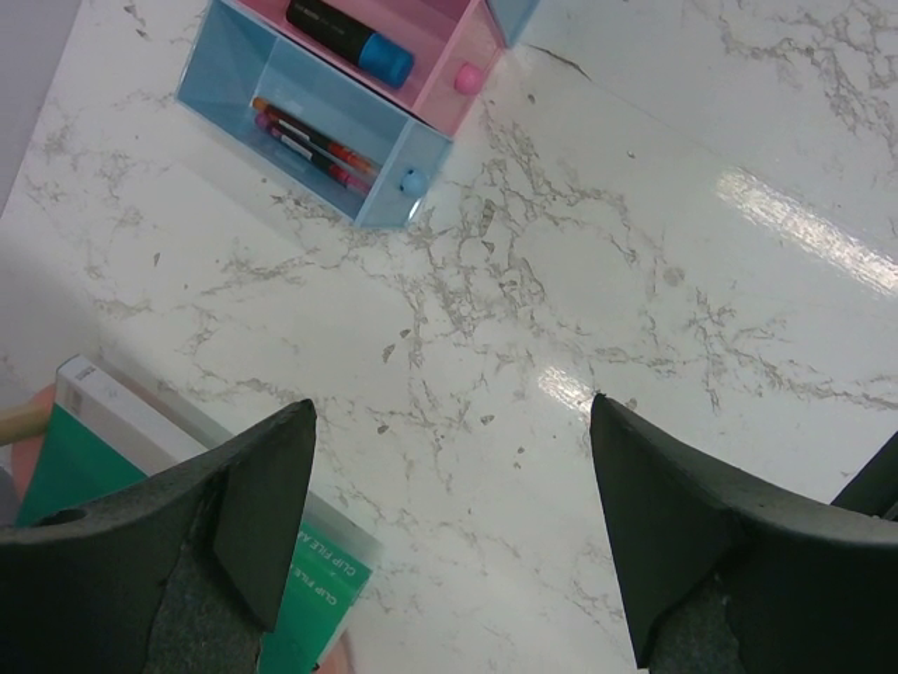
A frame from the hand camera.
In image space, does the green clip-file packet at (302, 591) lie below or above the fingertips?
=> below
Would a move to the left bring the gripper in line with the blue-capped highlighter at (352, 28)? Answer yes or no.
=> yes
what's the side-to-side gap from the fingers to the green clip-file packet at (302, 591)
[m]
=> 0.117 m left
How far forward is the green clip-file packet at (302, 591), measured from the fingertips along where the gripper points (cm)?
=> 3.7 cm
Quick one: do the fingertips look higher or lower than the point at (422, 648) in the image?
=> higher
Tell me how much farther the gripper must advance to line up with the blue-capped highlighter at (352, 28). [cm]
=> 33.5 cm
